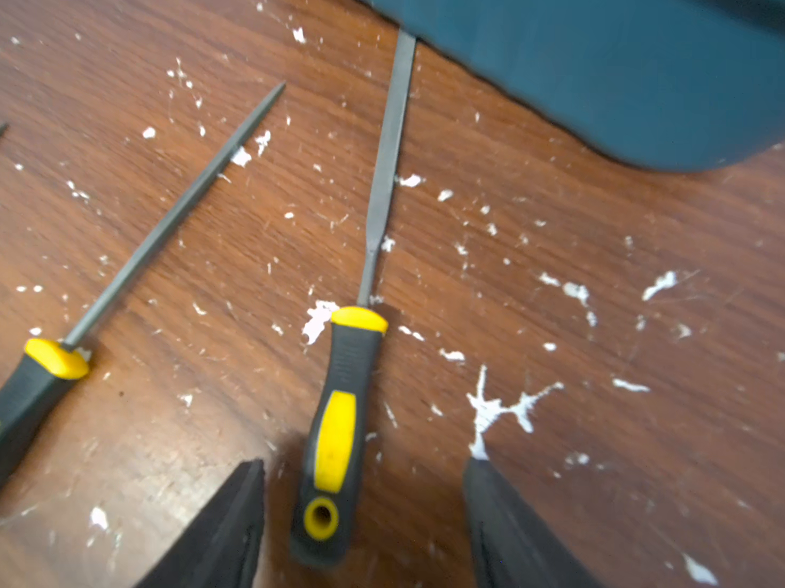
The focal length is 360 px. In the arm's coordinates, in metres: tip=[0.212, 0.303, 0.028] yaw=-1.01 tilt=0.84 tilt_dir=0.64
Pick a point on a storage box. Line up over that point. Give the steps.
Storage box: at (596, 55)
Spot straight below the gripper: (342, 482)
Offset right in the picture ~ 0.073 m
Offset up in the picture ~ 0.104 m
Picture right, in the arm's axes = (cos(yaw), sin(yaw)) = (cos(-1.01), sin(-1.01)) = (0.532, -0.847)
Picture up, in the arm's axes = (-sin(yaw), cos(yaw)) = (0.847, 0.532)
Move = offset right * picture right + offset up * picture up = 0.073 * (0.532, -0.847) + 0.104 * (0.847, 0.532) = (0.127, -0.007) m
Goal = tip + move = (0.212, 0.303) + (0.127, -0.007) = (0.339, 0.296) m
Distance to move = sqrt(0.127**2 + (-0.007)**2) = 0.127 m
Already lined up (within 0.02 m)? 0.127 >= 0.02, so no
